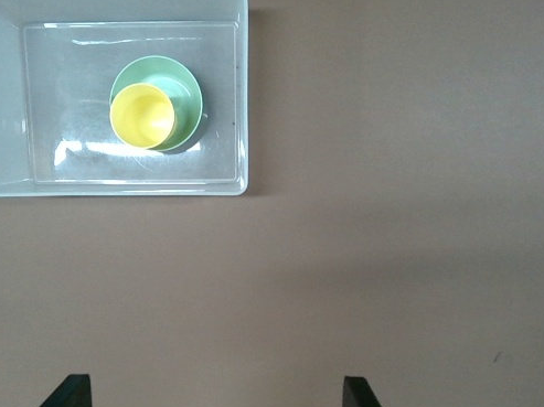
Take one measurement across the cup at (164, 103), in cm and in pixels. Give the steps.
Actual size ≈ 11.7 cm
Edges: (110, 103), (202, 103)
Size in the image = 202 - 110 = 92 px
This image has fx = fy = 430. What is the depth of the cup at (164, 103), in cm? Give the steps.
Distance from the camera = focal length · actual size / size in the image = 430 · 11.7 / 92 = 54.7 cm
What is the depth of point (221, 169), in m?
0.604
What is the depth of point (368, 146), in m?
0.597
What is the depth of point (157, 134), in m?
0.547
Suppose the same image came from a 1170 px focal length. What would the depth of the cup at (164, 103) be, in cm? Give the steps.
Distance from the camera = focal length · actual size / size in the image = 1170 · 11.7 / 92 = 148.8 cm
